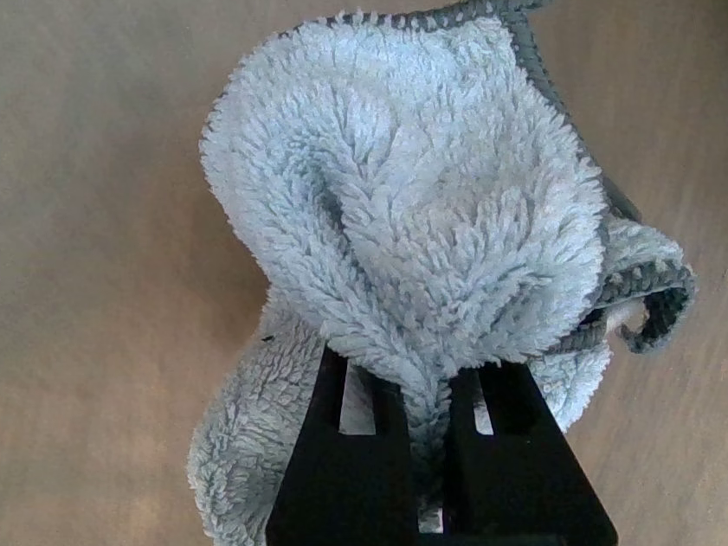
The surface at (685, 430) is farther from the camera than the surface at (116, 66) by 7.1 centimeters.
In this image, the depth of the surface at (723, 119) is roughly 23.2 centimeters.
The vector from the surface at (717, 365) to the surface at (61, 117) has a length of 27.8 centimeters.
From where the picture was taken, the surface at (144, 425) is about 19.3 centimeters away.
Looking at the surface at (23, 131) and the surface at (717, 365), what sits nearer the lens is the surface at (23, 131).
The surface at (23, 131) and the surface at (685, 430) sit about 28.5 centimeters from each other.
